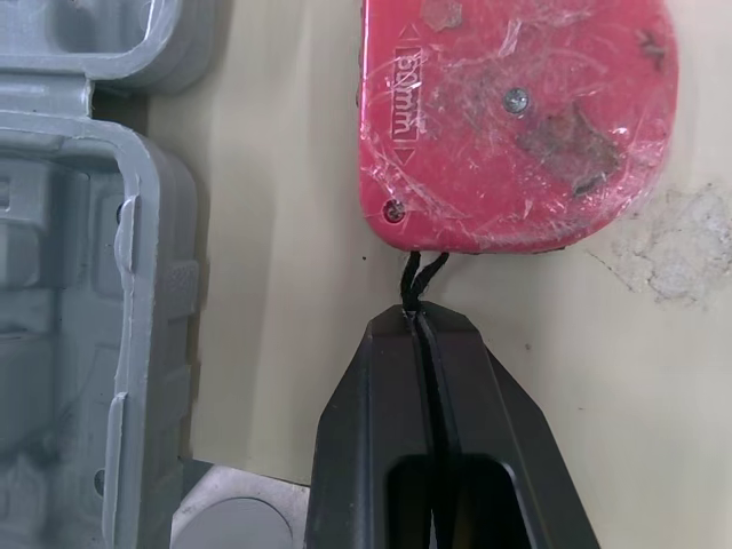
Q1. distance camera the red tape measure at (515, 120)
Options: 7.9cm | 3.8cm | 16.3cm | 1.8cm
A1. 7.9cm

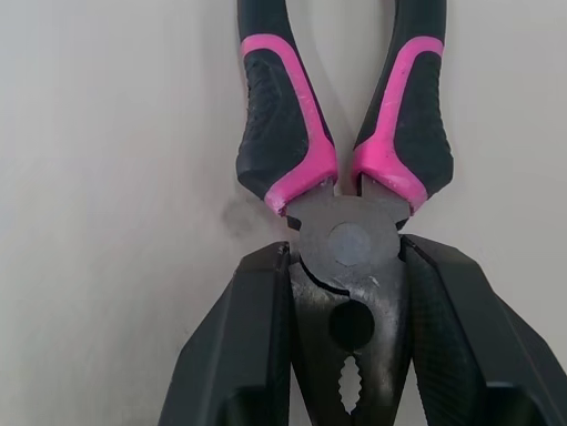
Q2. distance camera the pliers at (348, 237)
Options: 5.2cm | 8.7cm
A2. 8.7cm

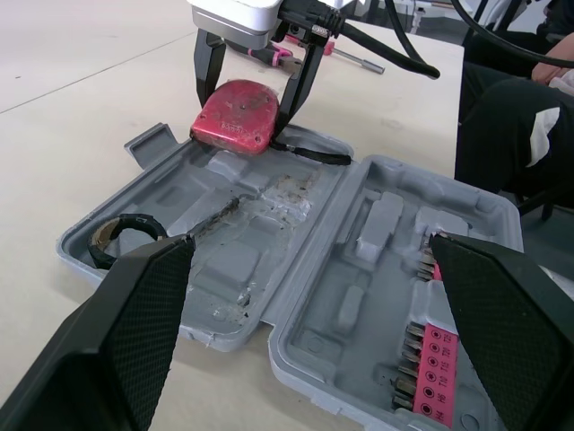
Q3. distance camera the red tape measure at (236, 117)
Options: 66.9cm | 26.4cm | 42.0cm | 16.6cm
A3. 26.4cm

